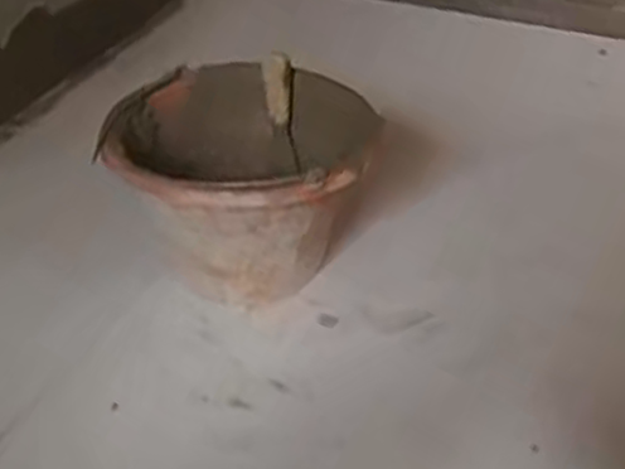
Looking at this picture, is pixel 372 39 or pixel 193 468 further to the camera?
pixel 372 39

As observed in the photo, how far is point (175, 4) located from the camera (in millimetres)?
1447

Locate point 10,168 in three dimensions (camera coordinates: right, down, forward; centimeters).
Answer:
(-34.5, -7.6, 97.0)

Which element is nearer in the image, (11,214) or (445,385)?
(445,385)

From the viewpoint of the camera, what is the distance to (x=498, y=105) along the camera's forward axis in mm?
1279

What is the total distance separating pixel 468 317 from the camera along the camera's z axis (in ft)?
2.654

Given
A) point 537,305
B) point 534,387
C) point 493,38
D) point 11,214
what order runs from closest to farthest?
point 534,387 < point 537,305 < point 11,214 < point 493,38

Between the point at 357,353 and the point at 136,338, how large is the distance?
201mm

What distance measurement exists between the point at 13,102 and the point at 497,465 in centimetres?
76.1

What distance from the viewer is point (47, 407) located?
2.374 ft

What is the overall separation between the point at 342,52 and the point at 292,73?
1.752ft

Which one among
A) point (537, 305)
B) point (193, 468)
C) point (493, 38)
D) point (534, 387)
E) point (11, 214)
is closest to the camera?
point (193, 468)

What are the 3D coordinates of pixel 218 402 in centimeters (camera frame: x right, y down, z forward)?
(-8.0, 14.3, 72.9)

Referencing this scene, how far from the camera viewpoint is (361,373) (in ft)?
2.519

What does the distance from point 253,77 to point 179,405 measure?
34.3 centimetres

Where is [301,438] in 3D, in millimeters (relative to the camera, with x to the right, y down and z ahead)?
(-9, 167, 706)

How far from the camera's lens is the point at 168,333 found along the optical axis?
781mm

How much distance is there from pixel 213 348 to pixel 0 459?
0.201 m

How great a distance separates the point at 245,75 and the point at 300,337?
276mm

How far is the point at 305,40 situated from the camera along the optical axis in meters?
1.359

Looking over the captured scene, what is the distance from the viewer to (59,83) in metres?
1.143

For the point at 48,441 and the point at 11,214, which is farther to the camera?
the point at 11,214

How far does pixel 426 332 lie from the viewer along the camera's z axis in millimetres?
803
